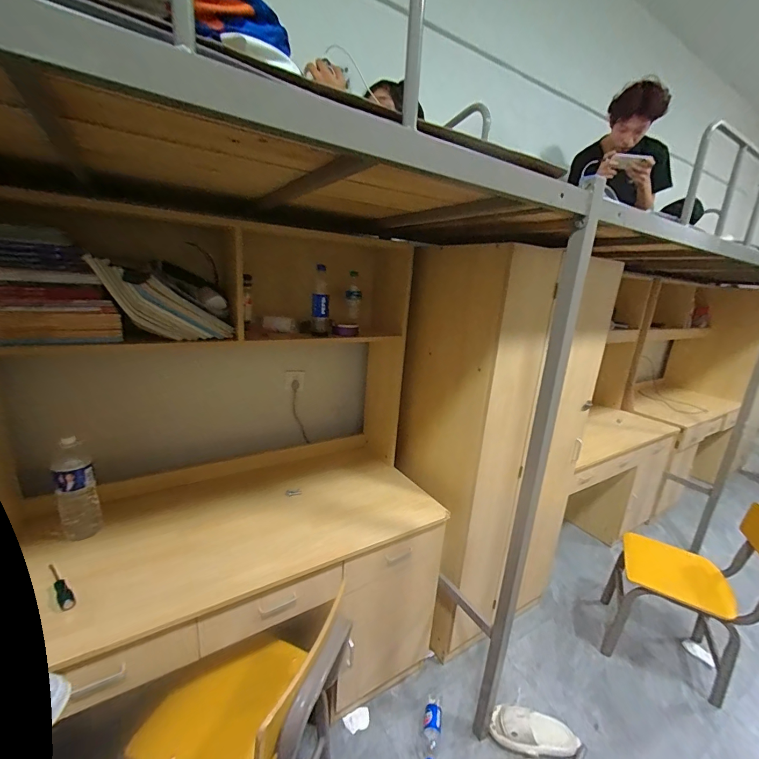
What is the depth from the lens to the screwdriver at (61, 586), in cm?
87.9
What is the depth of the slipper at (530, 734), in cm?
124.6
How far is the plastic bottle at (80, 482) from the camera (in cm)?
100.4
